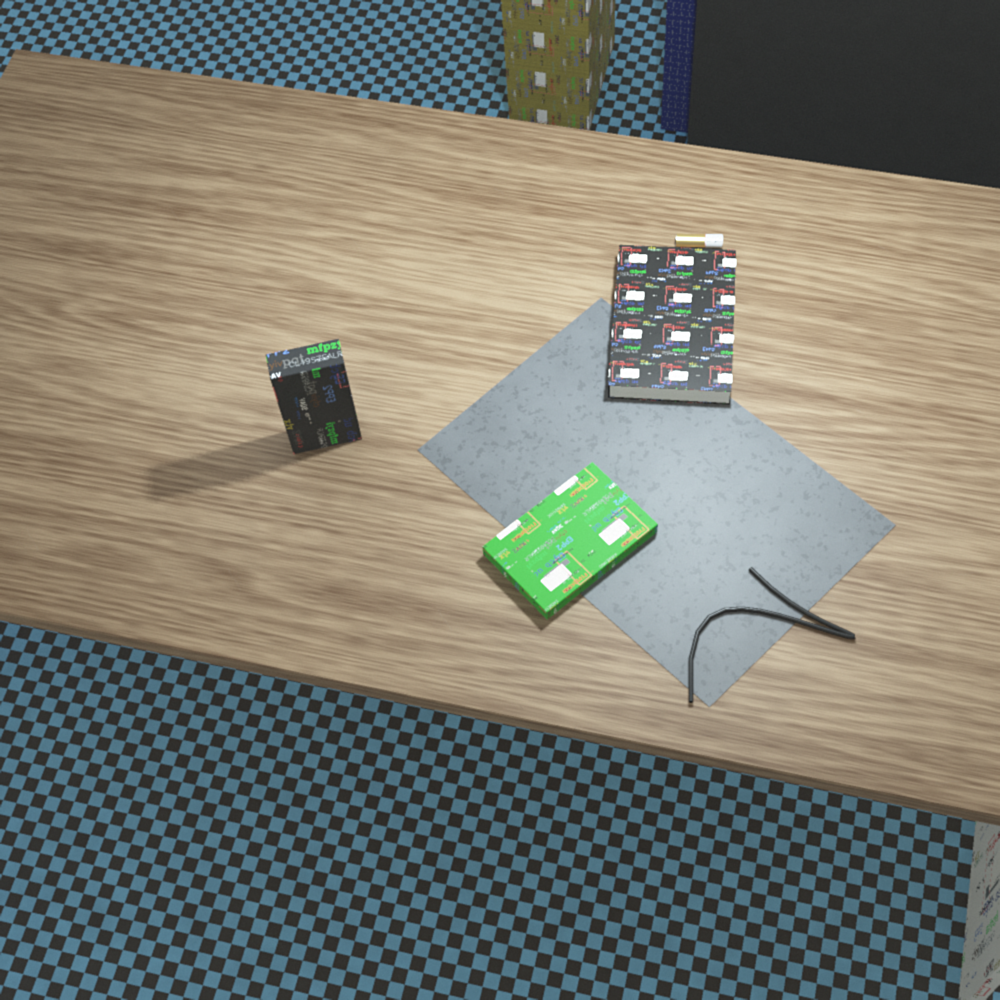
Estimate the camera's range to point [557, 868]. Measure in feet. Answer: 8.8 feet, roughly.
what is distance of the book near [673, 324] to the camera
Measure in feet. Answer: About 7.0 feet.
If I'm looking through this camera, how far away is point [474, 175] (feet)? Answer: It's about 7.7 feet away.
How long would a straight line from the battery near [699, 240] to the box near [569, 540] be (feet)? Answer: approx 1.7 feet
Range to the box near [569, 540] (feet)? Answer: 6.5 feet, roughly.
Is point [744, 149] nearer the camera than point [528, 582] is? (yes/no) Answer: no
